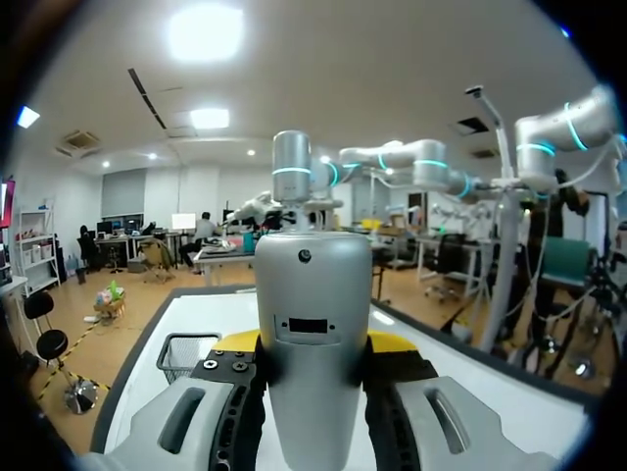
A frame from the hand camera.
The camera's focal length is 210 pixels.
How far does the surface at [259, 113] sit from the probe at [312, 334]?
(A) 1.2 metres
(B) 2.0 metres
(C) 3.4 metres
(C)
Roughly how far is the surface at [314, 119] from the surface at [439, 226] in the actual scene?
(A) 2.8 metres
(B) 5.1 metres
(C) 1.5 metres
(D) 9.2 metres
(A)
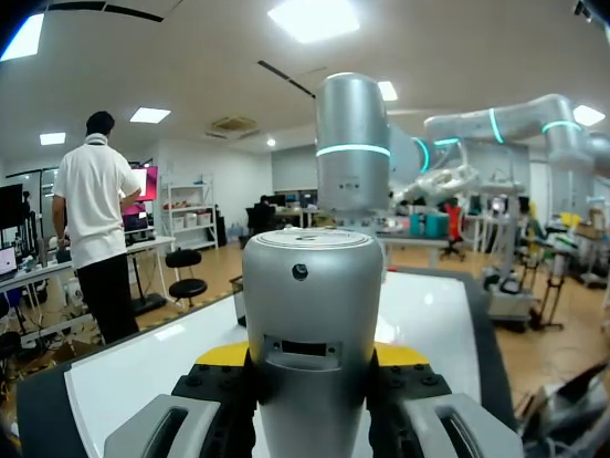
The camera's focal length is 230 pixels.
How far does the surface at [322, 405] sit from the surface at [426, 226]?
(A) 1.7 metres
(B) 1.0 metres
(A)
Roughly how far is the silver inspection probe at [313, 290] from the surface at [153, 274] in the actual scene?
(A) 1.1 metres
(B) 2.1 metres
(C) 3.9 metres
(C)
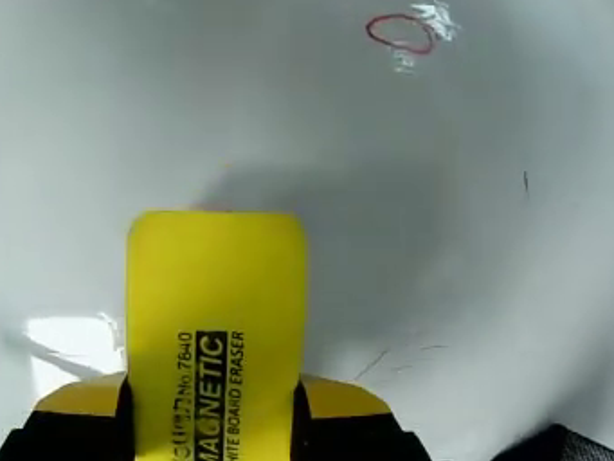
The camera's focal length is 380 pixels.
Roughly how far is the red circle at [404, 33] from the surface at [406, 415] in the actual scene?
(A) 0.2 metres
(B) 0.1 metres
(A)
